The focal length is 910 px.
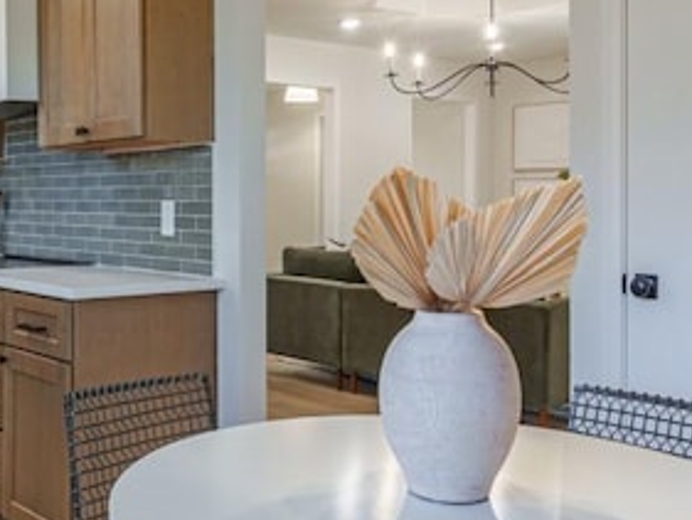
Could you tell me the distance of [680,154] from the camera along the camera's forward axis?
2618 millimetres

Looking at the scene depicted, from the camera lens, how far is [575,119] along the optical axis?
9.20 ft

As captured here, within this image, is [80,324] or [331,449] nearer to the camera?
[331,449]

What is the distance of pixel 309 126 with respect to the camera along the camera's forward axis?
29.3 ft

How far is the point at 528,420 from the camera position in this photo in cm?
543

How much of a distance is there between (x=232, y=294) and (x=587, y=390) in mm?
1339

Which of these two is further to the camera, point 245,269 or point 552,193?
point 245,269

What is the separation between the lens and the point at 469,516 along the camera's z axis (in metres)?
1.30

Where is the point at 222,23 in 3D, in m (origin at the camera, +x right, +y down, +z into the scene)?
(-0.44, -0.84, 3.16)

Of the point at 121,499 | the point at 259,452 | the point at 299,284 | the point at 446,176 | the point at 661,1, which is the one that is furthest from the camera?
the point at 446,176

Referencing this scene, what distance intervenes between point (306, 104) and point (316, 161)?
0.56m

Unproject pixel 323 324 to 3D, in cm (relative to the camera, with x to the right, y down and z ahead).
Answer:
(-17, 42, 610)

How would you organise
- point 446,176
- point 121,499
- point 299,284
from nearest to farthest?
point 121,499 → point 299,284 → point 446,176

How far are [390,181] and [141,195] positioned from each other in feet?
7.57

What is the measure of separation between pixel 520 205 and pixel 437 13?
5.88 metres

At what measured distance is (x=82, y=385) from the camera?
2695mm

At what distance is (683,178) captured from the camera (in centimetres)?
262

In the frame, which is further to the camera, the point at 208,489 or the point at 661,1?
the point at 661,1

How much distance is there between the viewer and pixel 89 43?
10.6ft

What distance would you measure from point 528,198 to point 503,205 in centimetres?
4

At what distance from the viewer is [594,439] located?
178cm

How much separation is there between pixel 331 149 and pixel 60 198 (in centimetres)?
463

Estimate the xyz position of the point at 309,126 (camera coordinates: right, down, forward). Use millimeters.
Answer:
(-385, -1307, 8923)
